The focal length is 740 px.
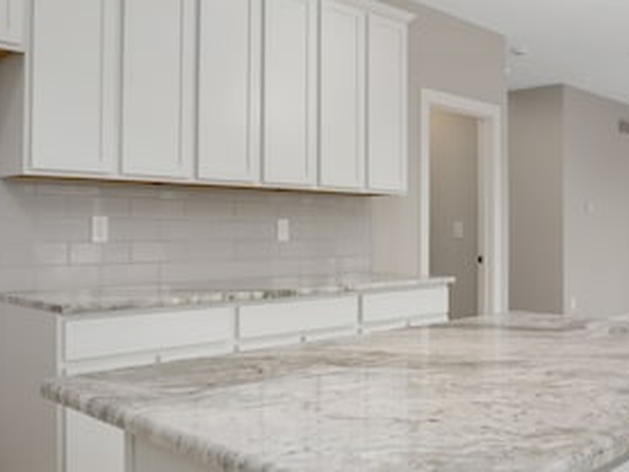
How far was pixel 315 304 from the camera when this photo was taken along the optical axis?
11.5ft

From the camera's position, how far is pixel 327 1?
4.01m

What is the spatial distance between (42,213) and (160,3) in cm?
105

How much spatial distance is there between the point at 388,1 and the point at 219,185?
6.39 ft

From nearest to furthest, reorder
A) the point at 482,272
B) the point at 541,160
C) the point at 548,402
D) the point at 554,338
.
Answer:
the point at 548,402
the point at 554,338
the point at 482,272
the point at 541,160

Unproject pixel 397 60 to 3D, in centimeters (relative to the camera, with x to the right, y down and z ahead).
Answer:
(51, -105, 442)

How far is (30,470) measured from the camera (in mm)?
2931

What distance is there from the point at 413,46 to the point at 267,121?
5.22 ft

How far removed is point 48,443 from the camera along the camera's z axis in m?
2.81

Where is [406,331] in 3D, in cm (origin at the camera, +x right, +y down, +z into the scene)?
(27, 27, 208)

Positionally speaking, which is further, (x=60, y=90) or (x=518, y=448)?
(x=60, y=90)

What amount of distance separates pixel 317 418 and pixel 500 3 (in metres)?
4.39

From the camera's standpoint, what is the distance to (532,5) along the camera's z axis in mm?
4916

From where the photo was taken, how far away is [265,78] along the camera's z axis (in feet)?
12.2

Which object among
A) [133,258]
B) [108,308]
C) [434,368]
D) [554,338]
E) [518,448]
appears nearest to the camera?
[518,448]

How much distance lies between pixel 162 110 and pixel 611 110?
639 cm

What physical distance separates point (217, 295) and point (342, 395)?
189 centimetres

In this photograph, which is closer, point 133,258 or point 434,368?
point 434,368

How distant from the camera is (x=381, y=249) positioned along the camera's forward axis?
15.5 ft

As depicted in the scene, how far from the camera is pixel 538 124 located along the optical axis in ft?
24.5

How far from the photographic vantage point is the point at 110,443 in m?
2.90

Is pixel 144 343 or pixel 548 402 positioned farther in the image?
pixel 144 343

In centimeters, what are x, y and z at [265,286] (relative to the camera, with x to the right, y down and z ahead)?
(-24, 25, 374)
